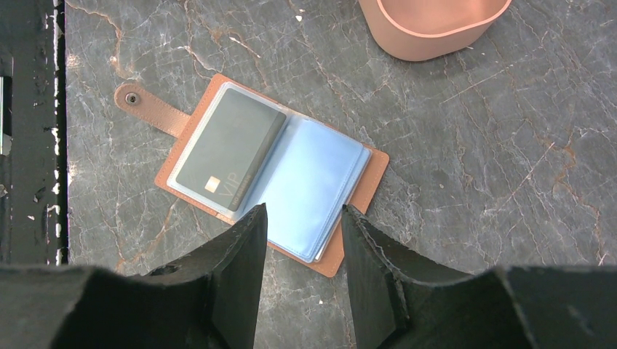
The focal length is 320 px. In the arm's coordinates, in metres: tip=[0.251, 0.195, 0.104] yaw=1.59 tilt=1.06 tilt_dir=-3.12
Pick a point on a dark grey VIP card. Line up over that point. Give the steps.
Dark grey VIP card: pixel (217, 172)
Where the gripper would land: (305, 217)
Gap right in the image ≈ -0.067 m
Gap up in the image ≈ 0.034 m
Image right, in the arm's axes = (cos(yaw), sin(yaw)) = (cos(1.59), sin(1.59)) = (-0.019, 1.000)
Image up, in the arm's axes = (-sin(yaw), cos(yaw)) = (-1.000, -0.019)
Move = gap right × image right + gap up × image up = -0.067 × (-0.019, 1.000) + 0.034 × (-1.000, -0.019) = (-0.033, -0.068) m
Goal = tip + move = (0.251, 0.195) + (-0.033, -0.068) = (0.218, 0.127) m
Length of the move = √((-0.033)² + (-0.068)²) = 0.076 m
Lined up before moving (within 0.02 m)? 0.076 ≥ 0.02, so no
